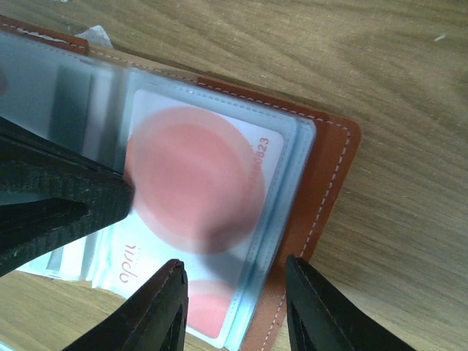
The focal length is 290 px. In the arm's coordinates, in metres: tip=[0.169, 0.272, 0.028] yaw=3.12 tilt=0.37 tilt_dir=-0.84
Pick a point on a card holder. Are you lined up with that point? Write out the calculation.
Card holder: pixel (337, 142)
Going straight down, the gripper lands at: (242, 263)
Offset right in the image: about 0.031 m
Offset up in the image: about 0.044 m
Image right, in the arm's axes = (cos(yaw), sin(yaw)) = (cos(3.12), sin(3.12)) = (-1.000, 0.022)
Image up, in the arm's axes = (-sin(yaw), cos(yaw)) = (-0.022, -1.000)
Move = offset right * image right + offset up * image up = 0.031 * (-1.000, 0.022) + 0.044 * (-0.022, -1.000) = (-0.032, -0.043) m
Goal = tip + move = (0.169, 0.272) + (-0.032, -0.043) = (0.137, 0.229) m
Distance to move = sqrt((-0.032)^2 + (-0.043)^2) = 0.054 m
Lined up (within 0.02 m)? 0.054 >= 0.02, so no
